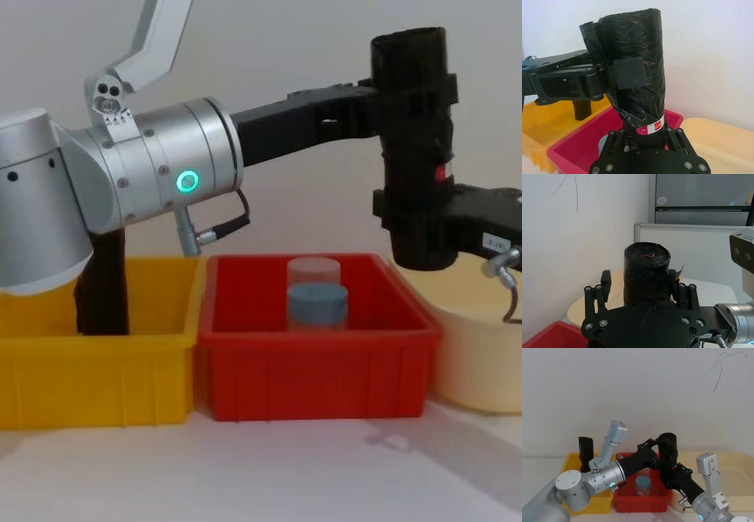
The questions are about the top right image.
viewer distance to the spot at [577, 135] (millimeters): 279
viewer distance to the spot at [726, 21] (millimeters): 313
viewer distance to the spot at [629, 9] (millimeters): 408
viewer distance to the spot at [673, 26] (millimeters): 366
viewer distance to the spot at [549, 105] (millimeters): 403
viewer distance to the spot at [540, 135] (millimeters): 351
